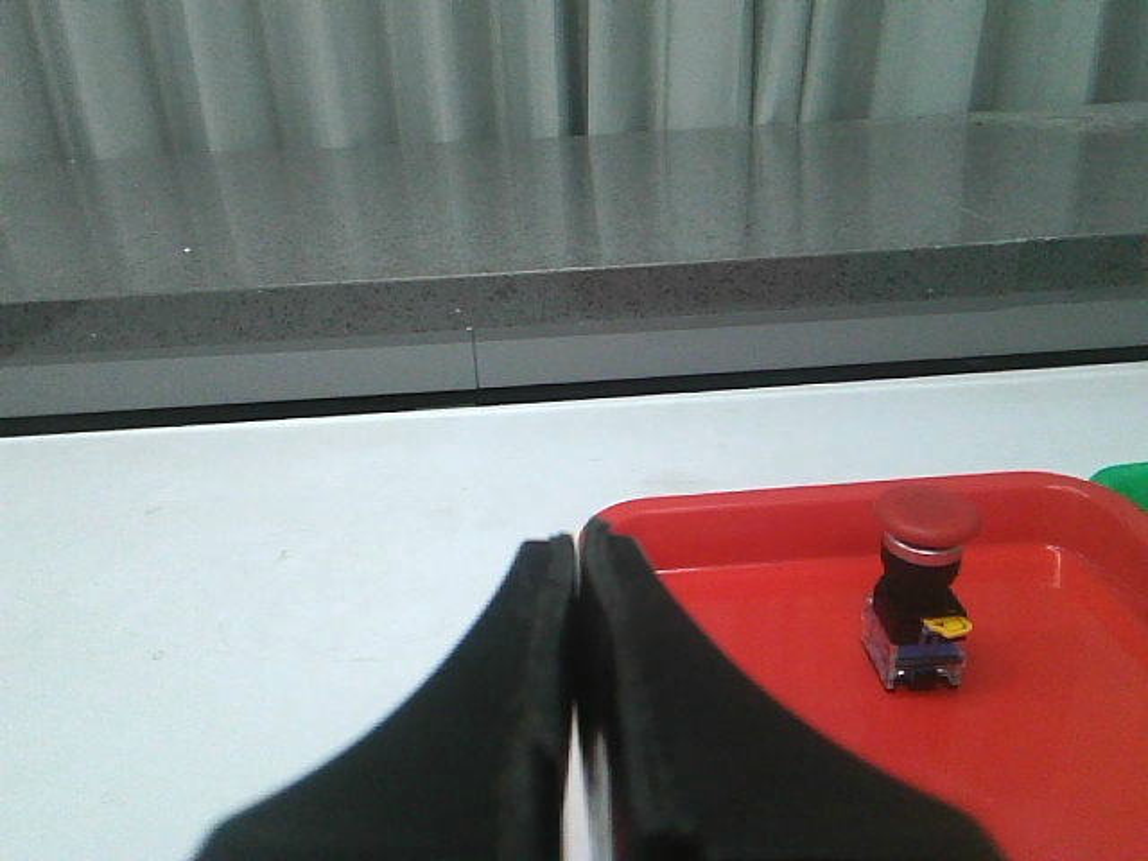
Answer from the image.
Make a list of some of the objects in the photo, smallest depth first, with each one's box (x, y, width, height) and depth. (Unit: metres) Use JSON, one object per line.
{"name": "red plastic tray", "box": [601, 474, 547, 387], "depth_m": 0.332}
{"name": "grey curtain", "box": [0, 0, 1148, 163], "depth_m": 1.084}

